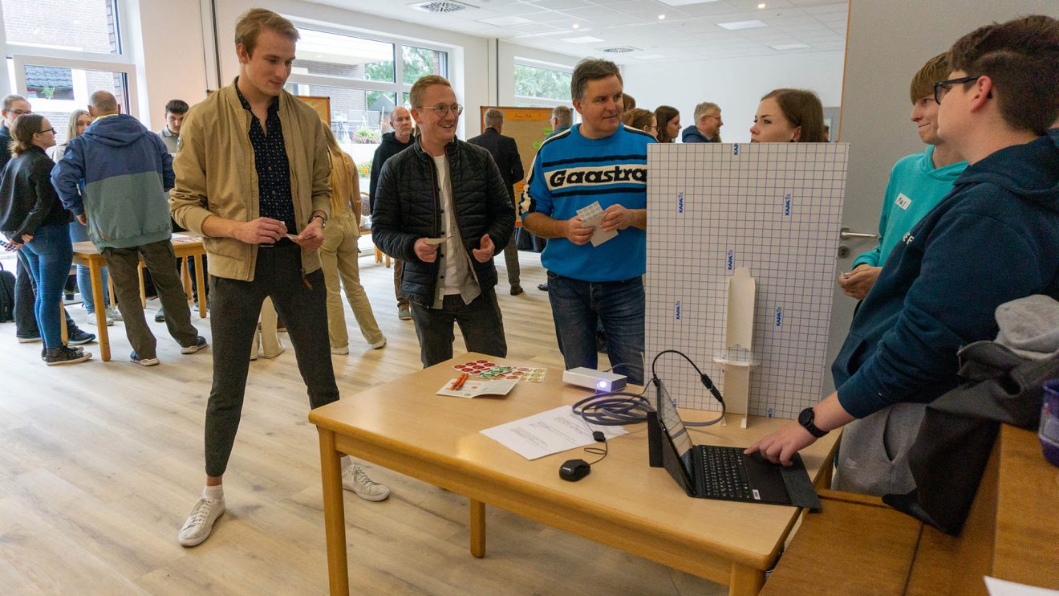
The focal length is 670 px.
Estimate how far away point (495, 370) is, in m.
1.810
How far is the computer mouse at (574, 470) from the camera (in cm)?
121.7
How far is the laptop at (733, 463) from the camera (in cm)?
118.8
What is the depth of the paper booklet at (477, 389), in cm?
165.9
